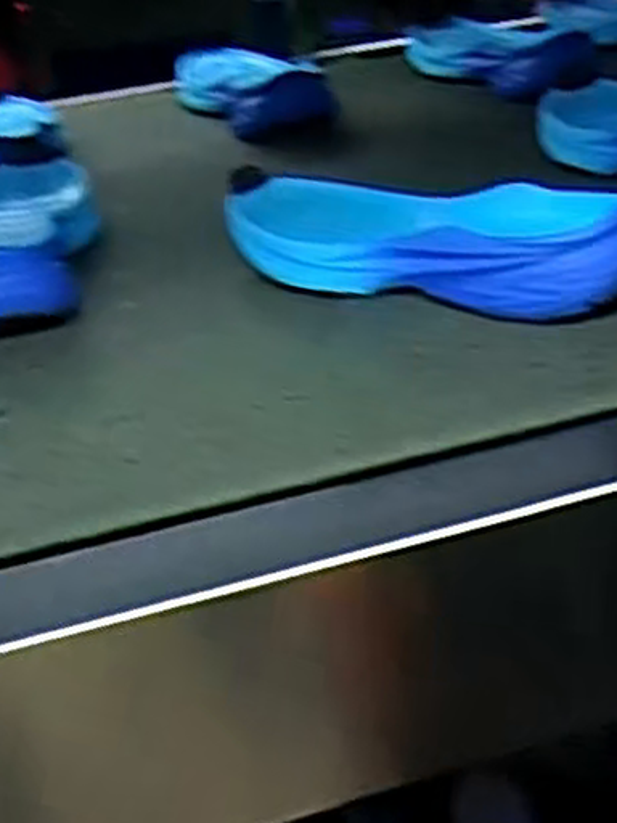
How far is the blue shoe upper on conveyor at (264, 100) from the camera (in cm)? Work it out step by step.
Edge pixels: (174, 80), (335, 113)
Physical size ~ 13.2 cm
Size in pixels = sqrt((335 - 174)**2 + (113 - 80)**2) = 164 px
Focal length ~ 1170 px
Depth = focal length * physical size / size in pixels = 1170 * 13.2 / 164 = 94.2 cm
